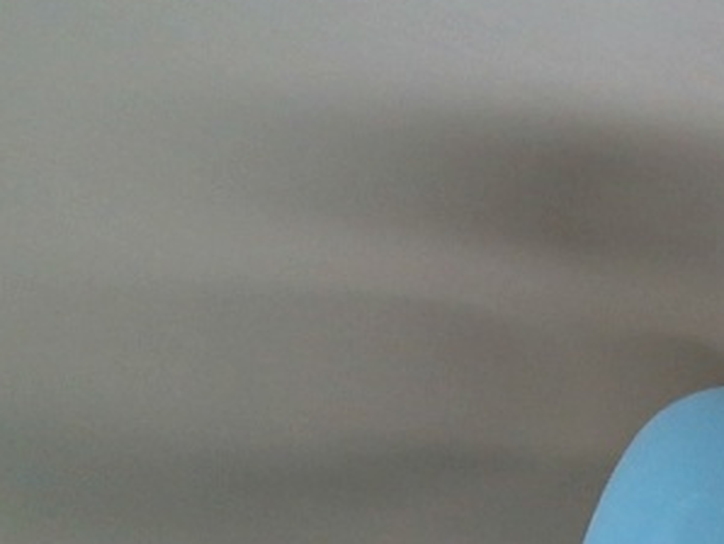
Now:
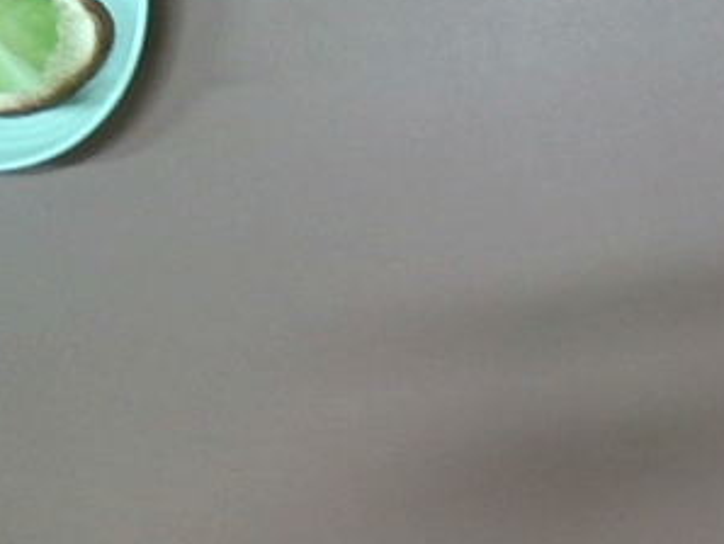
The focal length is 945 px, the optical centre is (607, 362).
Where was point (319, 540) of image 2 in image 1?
out of view
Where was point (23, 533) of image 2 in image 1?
out of view
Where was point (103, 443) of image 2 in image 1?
out of view
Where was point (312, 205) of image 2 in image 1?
out of view
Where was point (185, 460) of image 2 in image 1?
out of view
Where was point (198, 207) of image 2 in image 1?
out of view
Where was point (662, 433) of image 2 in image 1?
out of view
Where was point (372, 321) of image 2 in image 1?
out of view
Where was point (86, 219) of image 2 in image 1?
out of view
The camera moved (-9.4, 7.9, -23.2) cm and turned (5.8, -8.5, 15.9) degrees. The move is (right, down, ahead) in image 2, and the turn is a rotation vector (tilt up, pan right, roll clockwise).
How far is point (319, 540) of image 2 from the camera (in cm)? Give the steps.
In image 1: out of view, so can't triangulate
Estimated depth ≈ 56.3 cm
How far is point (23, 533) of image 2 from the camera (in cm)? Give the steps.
In image 1: out of view, so can't triangulate
Estimated depth ≈ 56.7 cm
